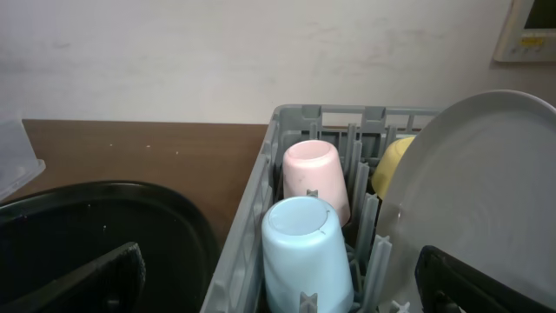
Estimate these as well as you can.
Do I correct left or right to get aligned with the pale plate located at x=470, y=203? Right
I need to line up with the yellow bowl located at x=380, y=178. How far sideways (mm)? 119 mm right
How far from the tips of my gripper is the pink cup (mm)? 185 mm
